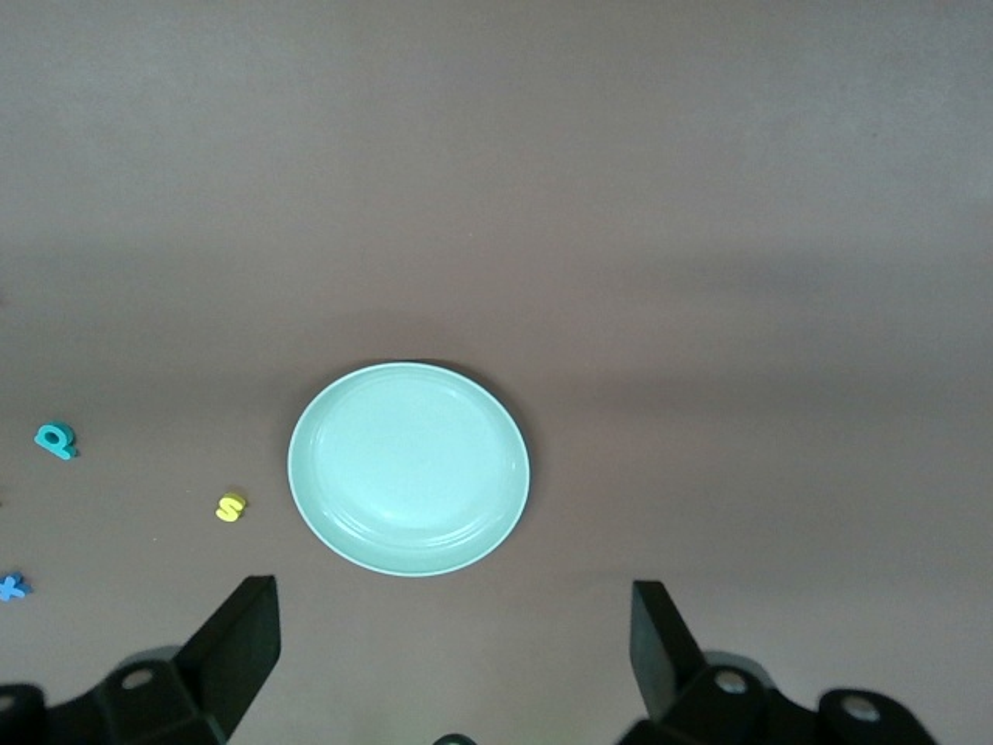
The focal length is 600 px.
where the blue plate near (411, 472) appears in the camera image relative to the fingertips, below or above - Above.
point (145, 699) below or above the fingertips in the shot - Below.
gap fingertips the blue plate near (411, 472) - 14 in.
